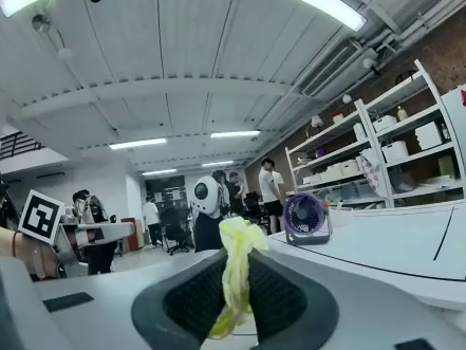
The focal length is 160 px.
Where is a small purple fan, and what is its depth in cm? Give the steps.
Position in the image: (305, 216)
Opposite edges: (284, 220), (327, 217)
Size in the image = √((327 - 284)² + (220 - 217)²) = 43 px
Actual size ≈ 15.7 cm
Depth = focal length × actual size / size in the image = 160 × 15.7 / 43 = 58.4 cm
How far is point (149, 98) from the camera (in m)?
2.423
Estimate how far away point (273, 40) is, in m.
1.786
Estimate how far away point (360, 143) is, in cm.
200.6
